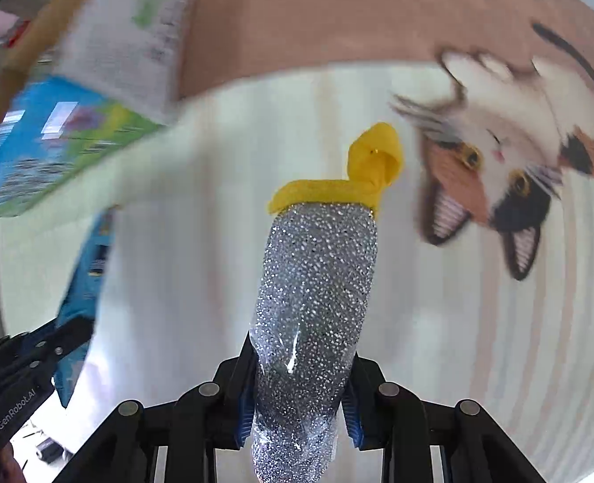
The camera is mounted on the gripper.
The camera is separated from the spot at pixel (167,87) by 7.6 inches.
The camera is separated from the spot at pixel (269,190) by 7.2 inches.
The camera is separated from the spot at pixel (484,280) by 6.0 inches.
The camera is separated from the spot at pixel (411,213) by 6.4 inches.
